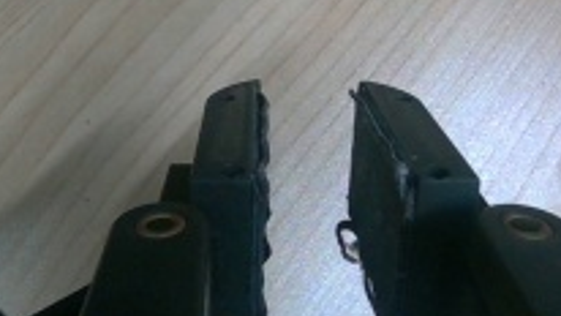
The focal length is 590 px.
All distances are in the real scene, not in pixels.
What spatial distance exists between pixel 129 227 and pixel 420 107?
0.160ft

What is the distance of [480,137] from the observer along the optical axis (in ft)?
0.540

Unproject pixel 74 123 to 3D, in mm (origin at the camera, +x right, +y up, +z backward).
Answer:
(-51, 8, -144)

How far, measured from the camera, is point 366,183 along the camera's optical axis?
9.3 centimetres

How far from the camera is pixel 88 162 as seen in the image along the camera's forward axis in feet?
0.470

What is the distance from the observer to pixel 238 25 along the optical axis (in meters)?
0.155

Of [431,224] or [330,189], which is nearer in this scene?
[431,224]

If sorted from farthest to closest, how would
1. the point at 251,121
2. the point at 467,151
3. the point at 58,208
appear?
the point at 467,151, the point at 58,208, the point at 251,121

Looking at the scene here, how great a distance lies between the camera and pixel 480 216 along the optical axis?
0.248 ft

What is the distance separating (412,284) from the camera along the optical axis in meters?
0.081

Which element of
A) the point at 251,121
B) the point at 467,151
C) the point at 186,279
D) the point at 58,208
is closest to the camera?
the point at 186,279

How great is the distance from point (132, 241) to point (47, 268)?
8.1 centimetres

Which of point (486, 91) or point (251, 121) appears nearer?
point (251, 121)

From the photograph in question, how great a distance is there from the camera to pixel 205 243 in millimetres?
68

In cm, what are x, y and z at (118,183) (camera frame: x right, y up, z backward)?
(-4.0, -0.6, -14.4)

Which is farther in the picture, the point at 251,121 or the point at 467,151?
the point at 467,151

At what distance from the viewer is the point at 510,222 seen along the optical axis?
75 mm

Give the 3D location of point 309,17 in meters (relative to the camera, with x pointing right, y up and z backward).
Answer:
(0.008, 0.038, -0.160)

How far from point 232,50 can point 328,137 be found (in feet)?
0.111

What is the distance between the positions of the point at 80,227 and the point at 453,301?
0.304 ft

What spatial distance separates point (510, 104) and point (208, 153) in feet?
0.378

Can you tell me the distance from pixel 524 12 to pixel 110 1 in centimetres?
11.8

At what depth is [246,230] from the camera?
0.077 metres
